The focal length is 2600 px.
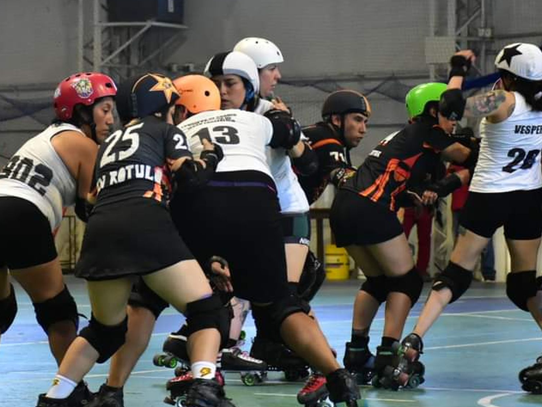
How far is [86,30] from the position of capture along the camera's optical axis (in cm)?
4071

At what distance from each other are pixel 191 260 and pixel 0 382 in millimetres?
4158

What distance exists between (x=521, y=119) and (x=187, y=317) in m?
3.80

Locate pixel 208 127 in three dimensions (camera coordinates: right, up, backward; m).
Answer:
(-0.26, 0.31, -10.54)

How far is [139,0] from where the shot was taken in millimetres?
38882

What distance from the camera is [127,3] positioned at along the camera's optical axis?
38989 millimetres

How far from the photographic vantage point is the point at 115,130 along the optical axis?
10520 millimetres

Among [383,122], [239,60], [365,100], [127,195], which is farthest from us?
[383,122]

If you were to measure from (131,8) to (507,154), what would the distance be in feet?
86.2

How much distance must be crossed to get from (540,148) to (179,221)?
3376mm

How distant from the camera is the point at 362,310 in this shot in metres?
13.5

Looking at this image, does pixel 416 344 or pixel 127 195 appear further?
pixel 416 344

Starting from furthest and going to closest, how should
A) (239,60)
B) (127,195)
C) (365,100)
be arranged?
(365,100) → (239,60) → (127,195)

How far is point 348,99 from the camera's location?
1344 centimetres

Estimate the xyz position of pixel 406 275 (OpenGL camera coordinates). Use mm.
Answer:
(682, -366, -13189)

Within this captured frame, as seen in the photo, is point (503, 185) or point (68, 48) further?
point (68, 48)

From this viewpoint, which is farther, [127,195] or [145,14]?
[145,14]

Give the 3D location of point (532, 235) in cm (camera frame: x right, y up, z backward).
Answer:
(132, -16, -1321)

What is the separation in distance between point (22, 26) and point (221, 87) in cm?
3123

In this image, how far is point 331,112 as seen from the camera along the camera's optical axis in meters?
13.4

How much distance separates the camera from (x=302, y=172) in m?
11.6

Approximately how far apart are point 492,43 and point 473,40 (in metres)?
0.70

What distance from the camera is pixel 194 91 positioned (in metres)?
10.9
